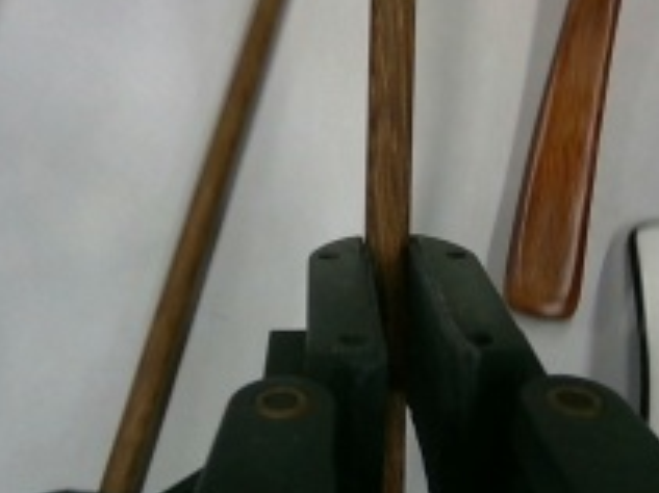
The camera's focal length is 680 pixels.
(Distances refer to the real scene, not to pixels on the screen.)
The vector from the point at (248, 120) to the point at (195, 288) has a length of 0.04 m.
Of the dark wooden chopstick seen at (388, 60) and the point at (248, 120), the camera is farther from the point at (248, 120).
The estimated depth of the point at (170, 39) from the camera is 0.15 m.
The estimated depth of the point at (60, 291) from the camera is 0.15 m.
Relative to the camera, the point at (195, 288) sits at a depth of 0.15 m.
